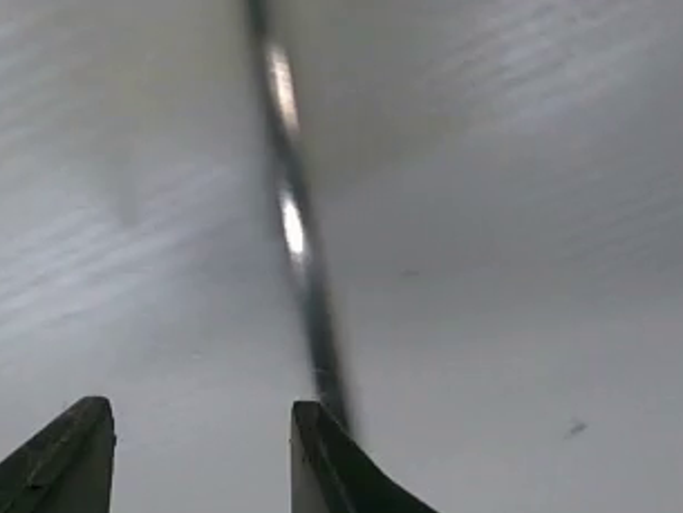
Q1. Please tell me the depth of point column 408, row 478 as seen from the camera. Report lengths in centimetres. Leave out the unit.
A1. 21.1

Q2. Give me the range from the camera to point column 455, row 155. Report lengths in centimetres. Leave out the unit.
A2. 16.8

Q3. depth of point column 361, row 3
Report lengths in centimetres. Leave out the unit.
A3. 15.0

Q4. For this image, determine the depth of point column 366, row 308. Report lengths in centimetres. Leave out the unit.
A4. 18.3

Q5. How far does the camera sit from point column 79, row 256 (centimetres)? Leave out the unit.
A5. 16.7

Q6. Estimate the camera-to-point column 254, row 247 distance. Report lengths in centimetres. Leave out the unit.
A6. 17.1

